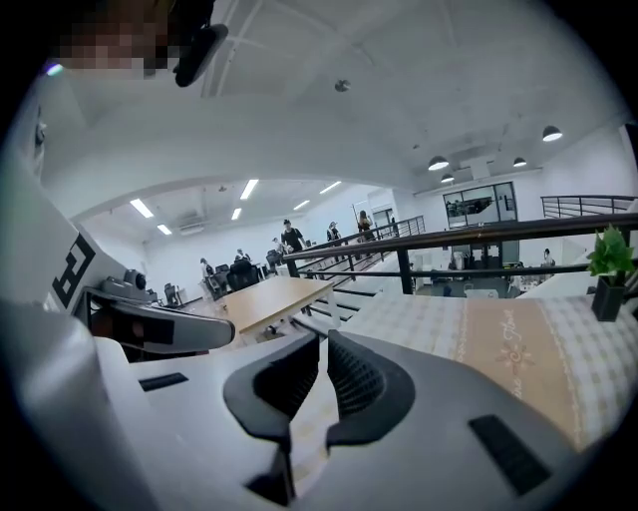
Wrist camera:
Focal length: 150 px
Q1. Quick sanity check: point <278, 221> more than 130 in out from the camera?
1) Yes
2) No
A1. 1

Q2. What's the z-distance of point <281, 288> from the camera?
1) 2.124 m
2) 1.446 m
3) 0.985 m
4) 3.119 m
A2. 2

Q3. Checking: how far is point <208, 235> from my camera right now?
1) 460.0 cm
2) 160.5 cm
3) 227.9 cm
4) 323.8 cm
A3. 1

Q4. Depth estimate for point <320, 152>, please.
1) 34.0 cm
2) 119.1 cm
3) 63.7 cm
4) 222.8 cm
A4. 4

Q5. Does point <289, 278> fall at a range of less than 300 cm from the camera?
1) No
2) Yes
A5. 2

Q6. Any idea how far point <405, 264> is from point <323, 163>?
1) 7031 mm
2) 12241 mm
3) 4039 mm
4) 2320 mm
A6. 4

